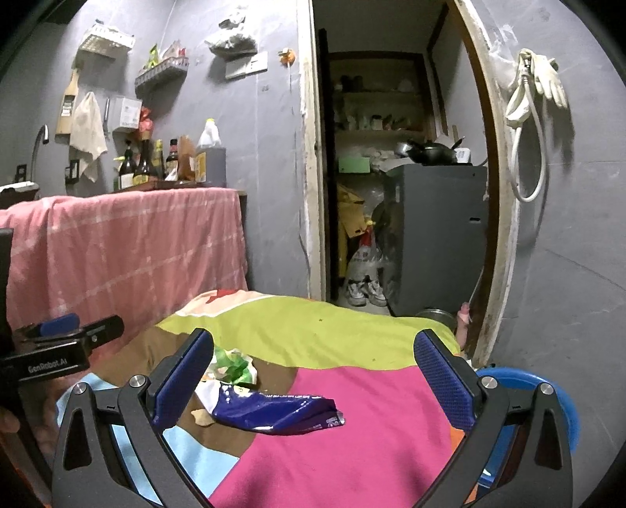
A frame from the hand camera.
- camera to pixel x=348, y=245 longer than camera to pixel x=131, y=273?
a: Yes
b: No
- a
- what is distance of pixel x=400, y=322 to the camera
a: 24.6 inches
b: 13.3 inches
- b
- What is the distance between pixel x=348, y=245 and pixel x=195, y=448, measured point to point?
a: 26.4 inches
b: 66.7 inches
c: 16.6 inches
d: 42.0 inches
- b
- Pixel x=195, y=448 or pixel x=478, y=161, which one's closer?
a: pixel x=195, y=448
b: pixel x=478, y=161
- a
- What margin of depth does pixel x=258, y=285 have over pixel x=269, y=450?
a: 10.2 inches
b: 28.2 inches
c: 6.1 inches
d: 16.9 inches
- b
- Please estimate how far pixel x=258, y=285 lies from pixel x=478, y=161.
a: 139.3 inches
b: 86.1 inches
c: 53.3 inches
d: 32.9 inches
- c
